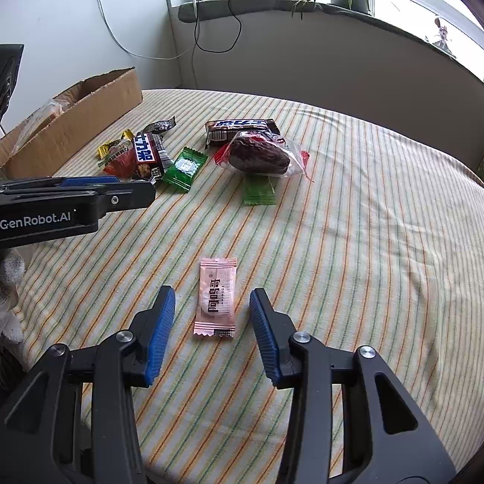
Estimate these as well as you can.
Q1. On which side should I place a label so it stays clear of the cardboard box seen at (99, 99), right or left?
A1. right

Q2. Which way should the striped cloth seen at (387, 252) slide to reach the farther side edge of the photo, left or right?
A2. left

